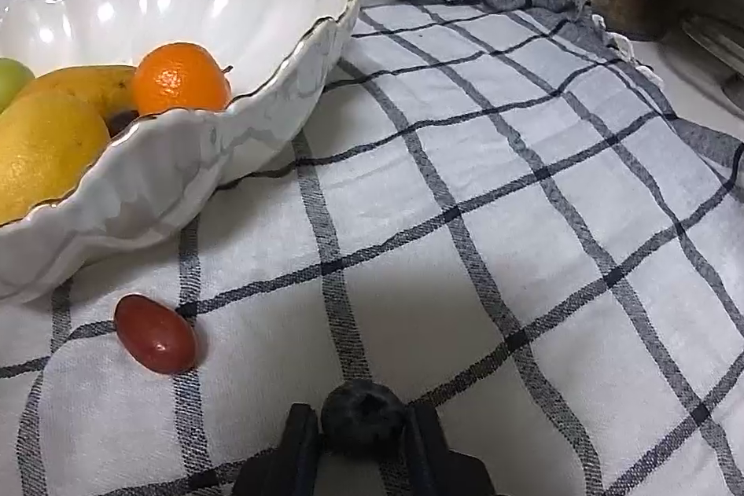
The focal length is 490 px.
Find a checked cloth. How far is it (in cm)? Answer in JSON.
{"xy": [550, 221], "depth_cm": 18.3}
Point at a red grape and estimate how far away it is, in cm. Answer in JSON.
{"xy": [155, 334], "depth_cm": 13.1}
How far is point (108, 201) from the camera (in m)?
0.107
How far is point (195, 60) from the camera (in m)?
0.171
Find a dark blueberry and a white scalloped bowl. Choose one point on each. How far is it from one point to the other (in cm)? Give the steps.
Dark blueberry: pixel (361, 419), depth ≈ 11.7 cm
White scalloped bowl: pixel (274, 96), depth ≈ 13.1 cm
Offset across the image ≈ 9.2 cm
Depth offset = 13.1 − 11.7 = 1.4 cm
Distance = √(offset across the image² + depth offset²) = √(9.2² + 1.4²) = 9.3 cm
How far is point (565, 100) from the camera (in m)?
0.241
